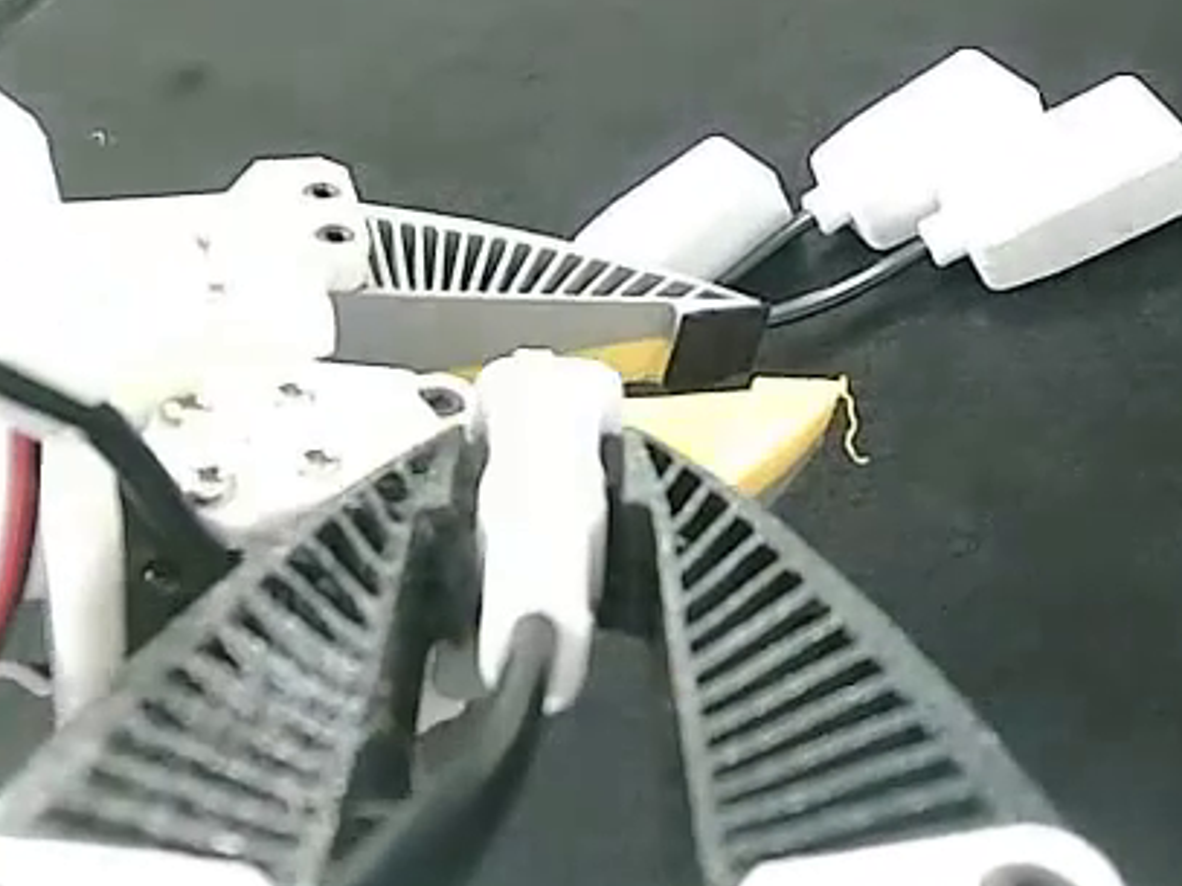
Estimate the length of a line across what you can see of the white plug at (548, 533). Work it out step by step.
True size ≈ 1.2 cm
Edges: (477, 533), (605, 533)
Size in pixels = 605 - 477 = 128 px
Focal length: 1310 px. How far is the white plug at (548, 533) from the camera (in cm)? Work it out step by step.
Distance = focal length * true size / size in pixels = 1310 * 1.2 / 128 = 12.3 cm
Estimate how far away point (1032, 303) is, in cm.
26.7
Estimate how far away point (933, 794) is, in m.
0.08
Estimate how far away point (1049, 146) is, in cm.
27.4
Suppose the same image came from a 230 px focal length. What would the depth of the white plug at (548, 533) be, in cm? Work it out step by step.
Distance = focal length * true size / size in pixels = 230 * 1.2 / 128 = 2.2 cm
